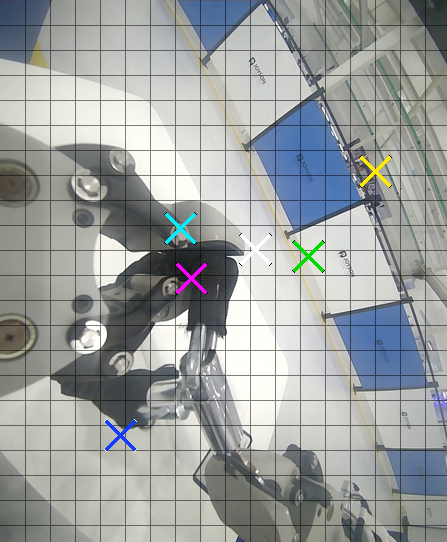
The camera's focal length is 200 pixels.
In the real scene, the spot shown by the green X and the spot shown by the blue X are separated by 3.34 m, point to point.
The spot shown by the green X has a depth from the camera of 3.23 m.
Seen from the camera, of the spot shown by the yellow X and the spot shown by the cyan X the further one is the spot shown by the yellow X.
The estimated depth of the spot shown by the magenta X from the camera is 0.11 m.
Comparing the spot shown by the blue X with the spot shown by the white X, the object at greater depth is the spot shown by the white X.
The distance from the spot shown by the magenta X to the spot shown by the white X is 2.22 m.
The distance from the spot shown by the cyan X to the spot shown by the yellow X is 4.86 m.
